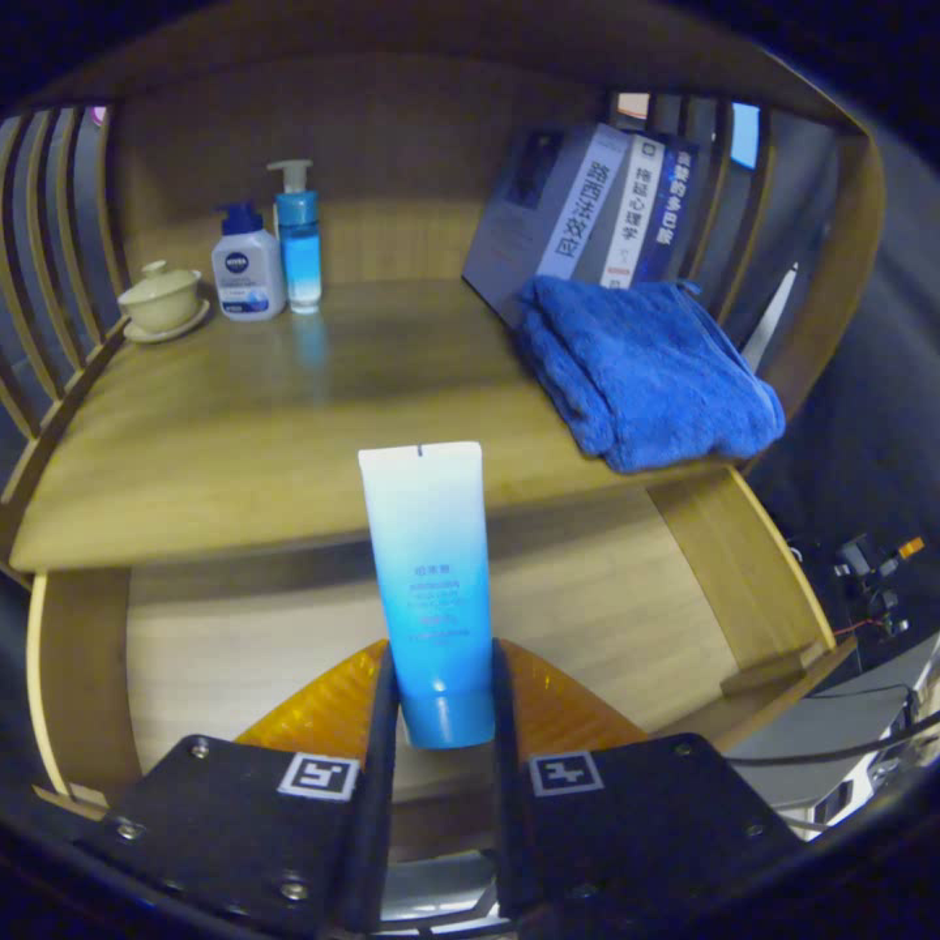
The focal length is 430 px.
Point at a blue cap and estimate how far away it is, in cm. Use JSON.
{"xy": [244, 219], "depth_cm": 27.5}
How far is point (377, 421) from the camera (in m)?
0.278
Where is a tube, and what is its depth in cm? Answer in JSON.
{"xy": [423, 481], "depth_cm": 12.4}
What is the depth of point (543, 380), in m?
0.310
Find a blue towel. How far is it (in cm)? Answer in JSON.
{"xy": [662, 400], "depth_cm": 23.4}
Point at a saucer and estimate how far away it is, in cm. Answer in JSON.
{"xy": [140, 334], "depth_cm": 31.4}
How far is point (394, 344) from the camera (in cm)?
34.9
